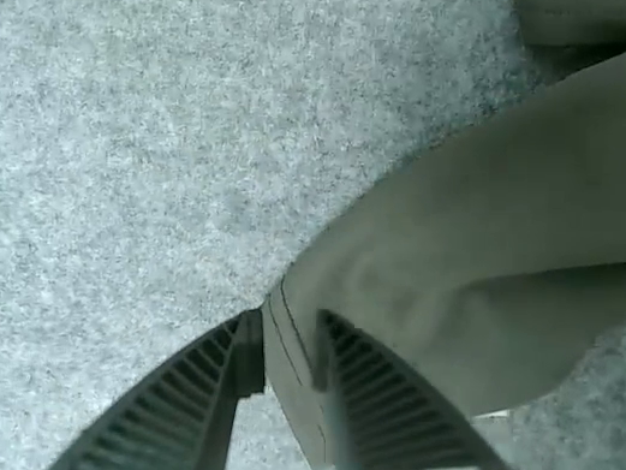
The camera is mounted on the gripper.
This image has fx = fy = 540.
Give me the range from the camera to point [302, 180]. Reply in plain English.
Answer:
Point [302, 180] appears at a camera distance of 236 mm.
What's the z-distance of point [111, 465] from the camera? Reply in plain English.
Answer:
From the lens, point [111, 465] is about 82 mm away.
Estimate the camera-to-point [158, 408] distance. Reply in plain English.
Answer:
From the viewpoint of this photo, point [158, 408] is 96 mm away.
